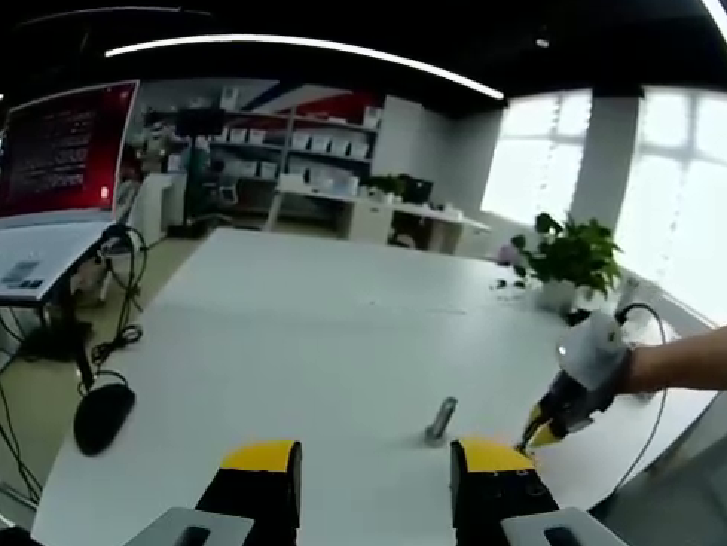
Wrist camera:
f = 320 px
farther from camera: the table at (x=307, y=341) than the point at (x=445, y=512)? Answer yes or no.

yes

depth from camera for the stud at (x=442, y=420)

34.5 centimetres

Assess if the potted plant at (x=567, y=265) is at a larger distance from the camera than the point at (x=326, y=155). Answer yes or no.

no

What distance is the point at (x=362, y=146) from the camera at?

536.1 centimetres

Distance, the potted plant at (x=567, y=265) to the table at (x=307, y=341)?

87.9 centimetres

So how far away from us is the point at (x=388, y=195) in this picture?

355.3 centimetres

